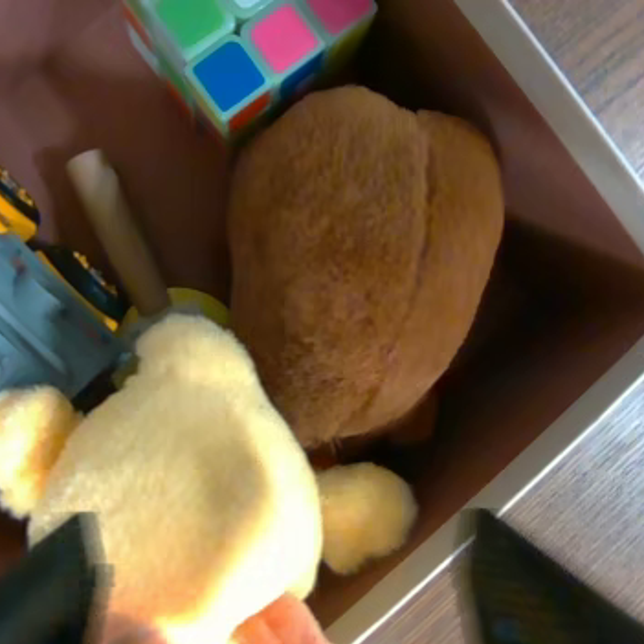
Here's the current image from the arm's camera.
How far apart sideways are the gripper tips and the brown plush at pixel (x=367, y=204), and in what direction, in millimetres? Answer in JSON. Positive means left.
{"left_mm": -21}

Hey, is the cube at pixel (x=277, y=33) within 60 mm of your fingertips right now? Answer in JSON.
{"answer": false}

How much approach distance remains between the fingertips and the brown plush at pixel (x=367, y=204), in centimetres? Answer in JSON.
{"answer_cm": 7.7}

